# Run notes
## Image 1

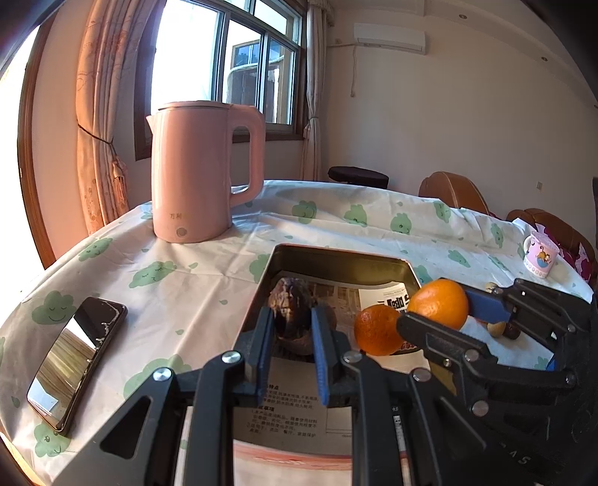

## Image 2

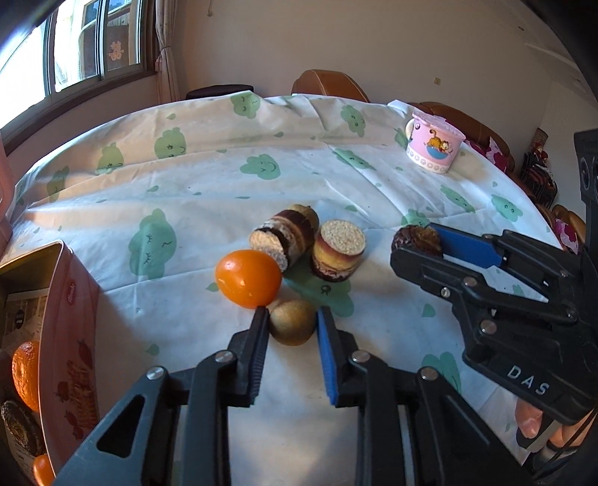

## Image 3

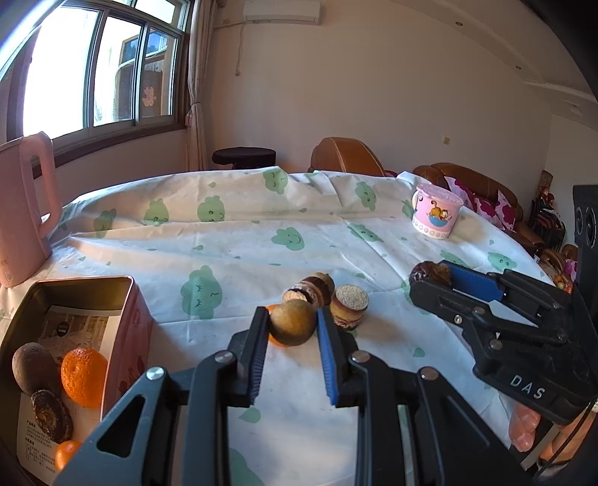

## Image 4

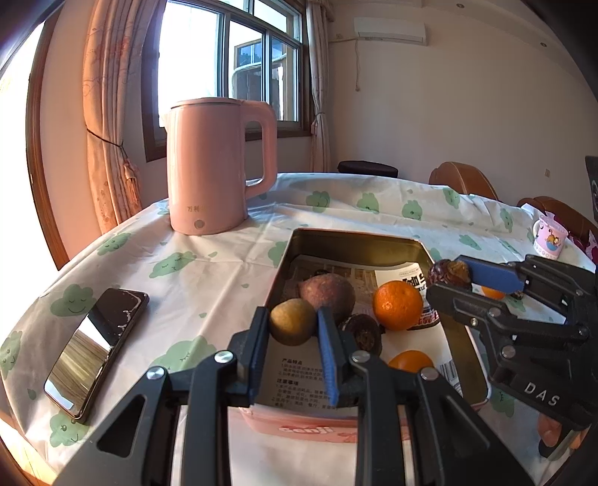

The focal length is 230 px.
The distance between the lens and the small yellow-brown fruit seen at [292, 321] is 10.7 cm.
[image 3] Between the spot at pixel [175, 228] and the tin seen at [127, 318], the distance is 20.0 cm.
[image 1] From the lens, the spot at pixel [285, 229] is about 37.3 cm away.
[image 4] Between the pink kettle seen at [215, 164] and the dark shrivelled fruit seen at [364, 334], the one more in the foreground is the dark shrivelled fruit.
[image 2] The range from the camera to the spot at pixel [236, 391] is 6.6 cm.
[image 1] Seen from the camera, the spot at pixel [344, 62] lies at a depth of 183.1 cm.
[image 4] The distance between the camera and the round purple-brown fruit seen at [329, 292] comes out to 16.5 cm.
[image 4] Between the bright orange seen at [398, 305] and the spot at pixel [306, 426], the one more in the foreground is the spot at pixel [306, 426].
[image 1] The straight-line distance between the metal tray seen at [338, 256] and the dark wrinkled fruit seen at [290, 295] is 13.6 cm.
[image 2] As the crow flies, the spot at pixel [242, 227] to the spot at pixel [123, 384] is 14.2 cm.
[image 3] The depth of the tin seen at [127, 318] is 12.7 cm.
